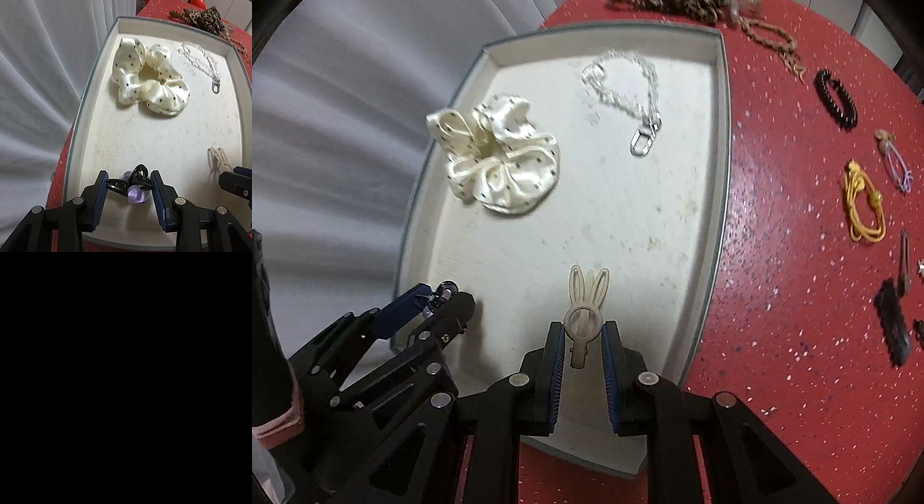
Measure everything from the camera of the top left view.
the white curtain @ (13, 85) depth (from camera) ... 22.5 cm
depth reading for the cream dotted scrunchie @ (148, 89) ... 13.9 cm
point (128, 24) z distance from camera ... 19.0 cm
